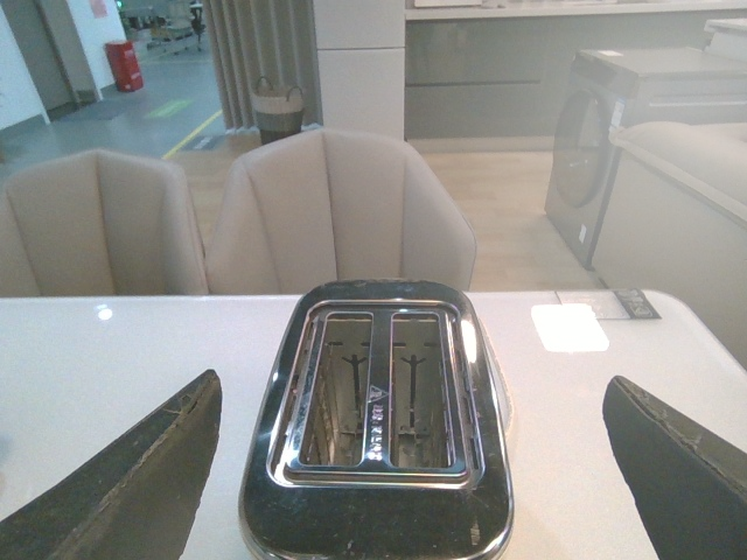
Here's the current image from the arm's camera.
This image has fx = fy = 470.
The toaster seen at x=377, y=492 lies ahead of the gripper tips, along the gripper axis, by 8 cm.
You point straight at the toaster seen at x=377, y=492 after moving 1 cm to the left and 14 cm down.
